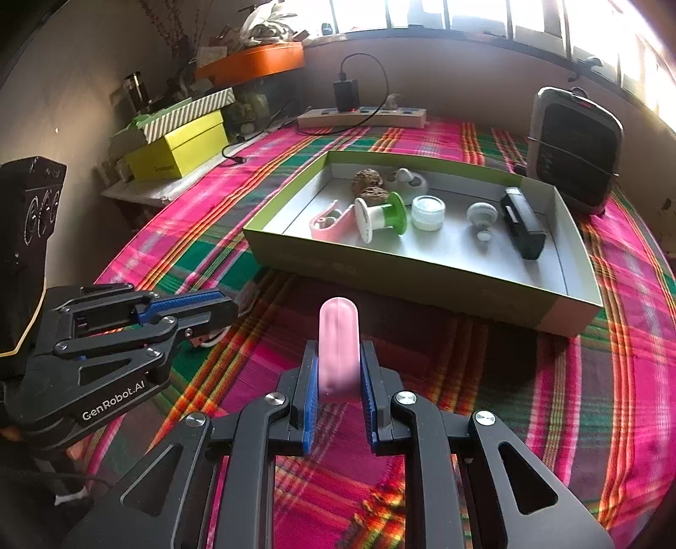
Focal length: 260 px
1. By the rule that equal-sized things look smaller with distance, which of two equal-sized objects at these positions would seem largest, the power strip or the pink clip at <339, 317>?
the pink clip
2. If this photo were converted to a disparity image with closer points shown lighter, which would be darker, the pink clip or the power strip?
the power strip
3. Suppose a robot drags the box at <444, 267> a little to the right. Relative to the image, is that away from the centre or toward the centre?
away from the centre
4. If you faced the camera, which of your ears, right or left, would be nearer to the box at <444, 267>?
left
